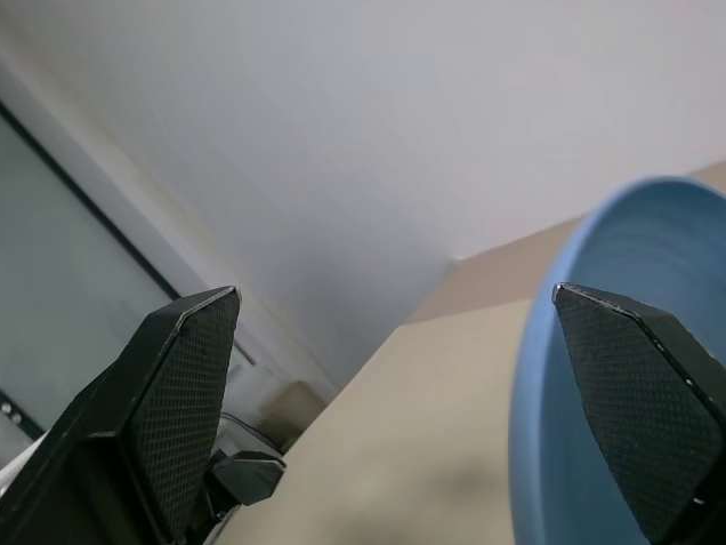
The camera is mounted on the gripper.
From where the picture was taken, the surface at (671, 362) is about 67 mm away.
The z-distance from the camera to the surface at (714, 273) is 160 mm.
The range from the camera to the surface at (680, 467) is 65 mm.
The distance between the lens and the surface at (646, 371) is 72 mm.
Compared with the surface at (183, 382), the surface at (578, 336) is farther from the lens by 23 mm.
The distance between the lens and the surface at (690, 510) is 64 mm.
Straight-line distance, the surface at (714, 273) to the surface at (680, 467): 127 mm.
